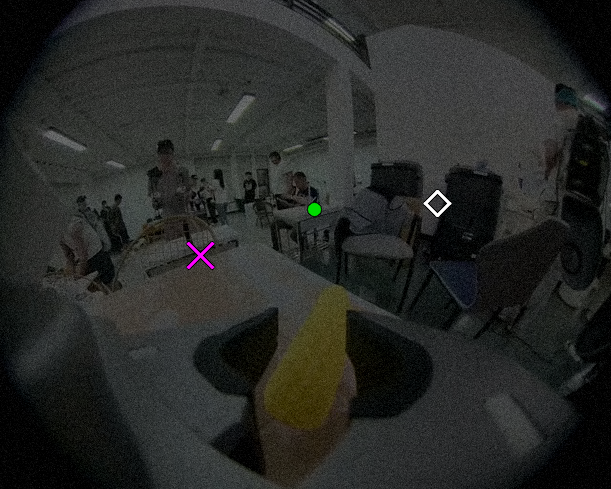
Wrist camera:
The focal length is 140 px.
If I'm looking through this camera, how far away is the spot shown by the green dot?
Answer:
Close to 1.60 metres.
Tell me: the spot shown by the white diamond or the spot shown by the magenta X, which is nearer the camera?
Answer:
The spot shown by the magenta X.
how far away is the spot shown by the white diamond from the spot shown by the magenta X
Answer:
The distance is about 2.67 metres.
